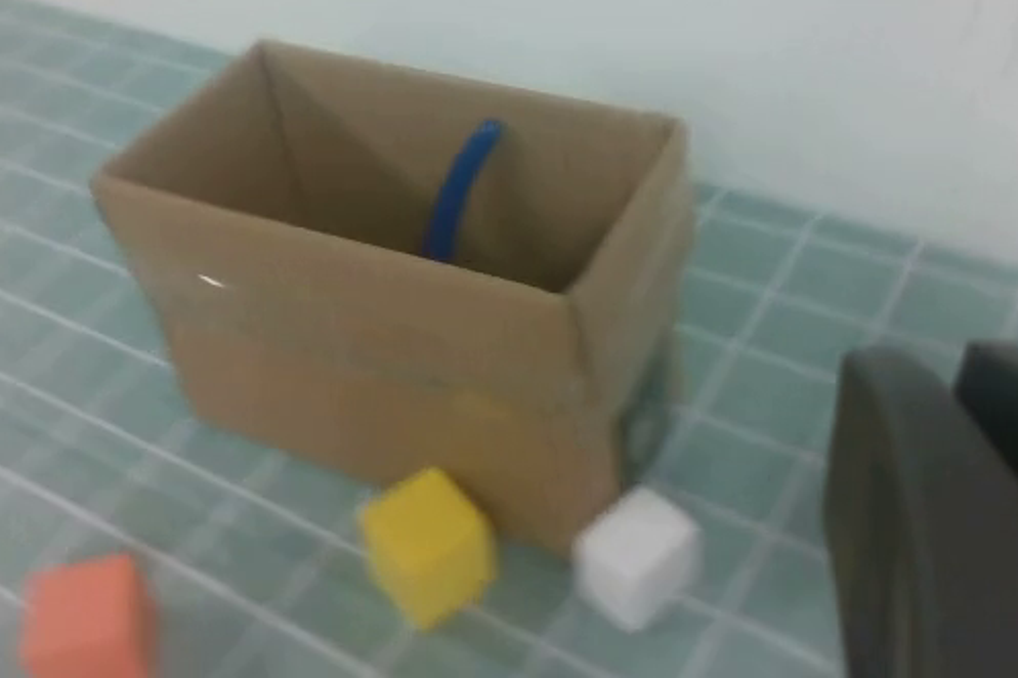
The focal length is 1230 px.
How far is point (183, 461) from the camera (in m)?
0.576
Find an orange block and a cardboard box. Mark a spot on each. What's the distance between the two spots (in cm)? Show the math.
Orange block: pixel (91, 621), depth ≈ 45.9 cm
Cardboard box: pixel (513, 390), depth ≈ 45.1 cm
Gap in the image plane ≈ 17.8 cm
Depth gap = 45.9 - 45.1 = 0.8 cm
Total distance = √(gap in the image plane² + depth gap²) = √(17.8² + 0.8²) = 17.8 cm
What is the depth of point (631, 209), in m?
0.443
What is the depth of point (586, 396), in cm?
44.2
